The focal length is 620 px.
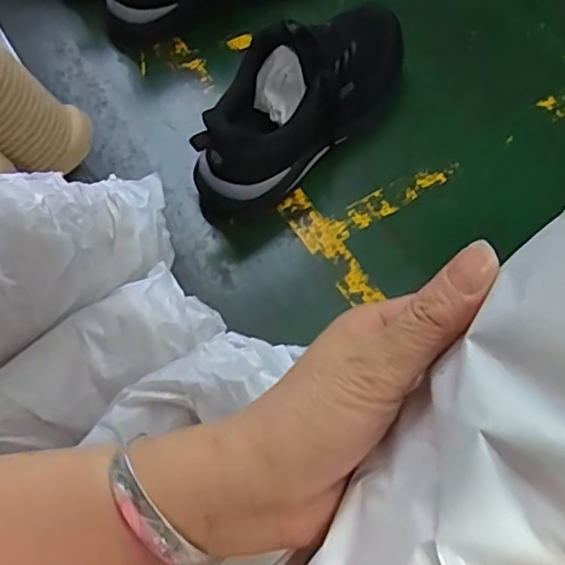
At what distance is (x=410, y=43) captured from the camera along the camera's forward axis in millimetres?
815

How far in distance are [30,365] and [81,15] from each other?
0.55 metres

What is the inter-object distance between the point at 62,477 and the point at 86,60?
0.70 metres

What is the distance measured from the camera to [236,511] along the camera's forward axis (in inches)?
8.83

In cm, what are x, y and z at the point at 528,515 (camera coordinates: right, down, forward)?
(6.7, 6.4, 17.4)

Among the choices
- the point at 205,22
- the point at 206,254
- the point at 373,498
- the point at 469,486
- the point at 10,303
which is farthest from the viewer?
the point at 205,22

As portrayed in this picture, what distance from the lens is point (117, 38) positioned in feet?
2.55

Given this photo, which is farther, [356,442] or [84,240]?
[84,240]

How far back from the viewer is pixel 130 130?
2.357 ft

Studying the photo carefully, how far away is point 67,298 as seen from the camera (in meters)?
0.47

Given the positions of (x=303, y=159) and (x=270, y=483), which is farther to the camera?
(x=303, y=159)

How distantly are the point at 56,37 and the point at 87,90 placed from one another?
0.14 m

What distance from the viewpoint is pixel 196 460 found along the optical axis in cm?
23.0

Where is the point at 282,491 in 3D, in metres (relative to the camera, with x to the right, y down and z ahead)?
(0.000, 0.073, 0.221)

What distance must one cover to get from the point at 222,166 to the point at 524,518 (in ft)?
1.60

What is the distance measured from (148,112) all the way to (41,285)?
0.37 metres

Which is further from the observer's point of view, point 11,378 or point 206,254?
point 206,254

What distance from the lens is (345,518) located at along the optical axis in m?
0.22

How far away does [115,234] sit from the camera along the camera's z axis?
1.617 feet

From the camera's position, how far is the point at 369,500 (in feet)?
0.70

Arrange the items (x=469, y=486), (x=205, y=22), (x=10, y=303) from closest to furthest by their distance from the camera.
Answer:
1. (x=469, y=486)
2. (x=10, y=303)
3. (x=205, y=22)

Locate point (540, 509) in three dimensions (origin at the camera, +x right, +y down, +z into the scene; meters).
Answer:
(0.070, 0.062, 0.173)

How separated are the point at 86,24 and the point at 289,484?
2.524ft
